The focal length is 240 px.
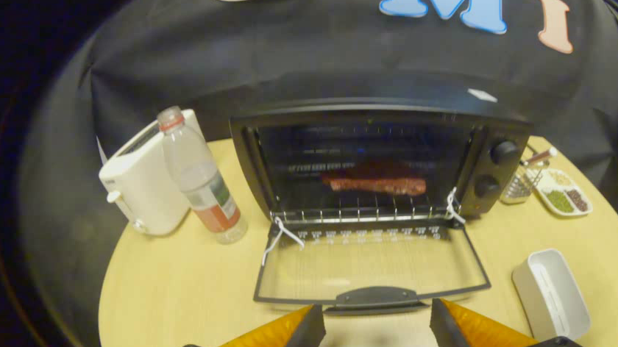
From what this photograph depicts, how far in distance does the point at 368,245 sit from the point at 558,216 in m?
0.384

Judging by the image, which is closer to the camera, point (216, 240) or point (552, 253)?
point (552, 253)

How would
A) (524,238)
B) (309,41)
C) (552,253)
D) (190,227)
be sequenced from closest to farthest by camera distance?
(552,253) → (524,238) → (190,227) → (309,41)

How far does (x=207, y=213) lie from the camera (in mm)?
300

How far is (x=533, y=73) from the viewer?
394mm

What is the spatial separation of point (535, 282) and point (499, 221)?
0.496 ft

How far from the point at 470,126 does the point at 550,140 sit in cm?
75.5

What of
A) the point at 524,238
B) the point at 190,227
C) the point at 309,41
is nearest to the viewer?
the point at 524,238

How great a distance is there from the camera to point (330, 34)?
0.458 m

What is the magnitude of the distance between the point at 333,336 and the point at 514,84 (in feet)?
2.595

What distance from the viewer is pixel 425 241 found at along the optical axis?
0.280 metres

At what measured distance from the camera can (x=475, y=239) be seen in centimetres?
26.4

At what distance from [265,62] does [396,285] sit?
577 millimetres

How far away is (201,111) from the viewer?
0.597 metres

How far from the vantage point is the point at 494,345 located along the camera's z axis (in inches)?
1.90

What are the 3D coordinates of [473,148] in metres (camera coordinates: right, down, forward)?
(0.180, -0.039, 0.216)

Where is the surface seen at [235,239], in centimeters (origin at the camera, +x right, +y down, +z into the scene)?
(-11.7, 10.7, 33.4)

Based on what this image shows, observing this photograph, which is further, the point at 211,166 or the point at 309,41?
the point at 309,41

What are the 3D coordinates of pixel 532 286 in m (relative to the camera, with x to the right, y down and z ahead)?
(0.255, 0.147, 0.149)

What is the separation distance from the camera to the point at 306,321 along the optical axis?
0.108 m

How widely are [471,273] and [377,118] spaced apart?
9.73 inches

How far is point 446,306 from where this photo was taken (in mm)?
99

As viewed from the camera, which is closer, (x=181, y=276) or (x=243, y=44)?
(x=181, y=276)
